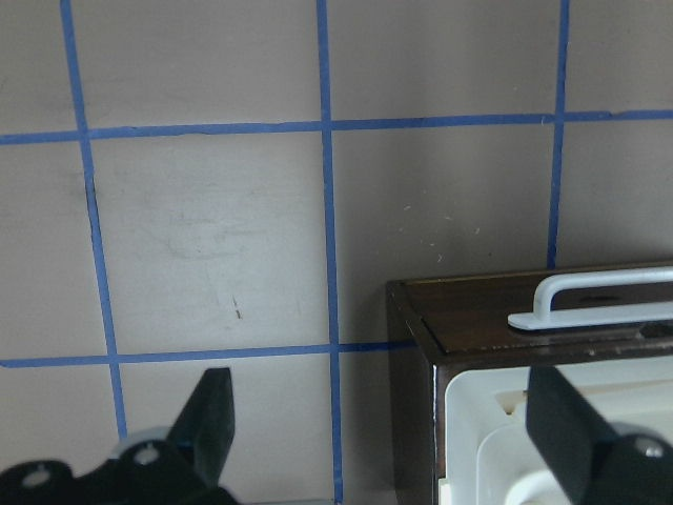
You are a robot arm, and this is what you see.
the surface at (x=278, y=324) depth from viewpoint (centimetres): 53.3
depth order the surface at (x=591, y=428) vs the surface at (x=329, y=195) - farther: surface at (x=329, y=195)
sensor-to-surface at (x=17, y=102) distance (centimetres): 47.8
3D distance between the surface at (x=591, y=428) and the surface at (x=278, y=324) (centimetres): 44.6
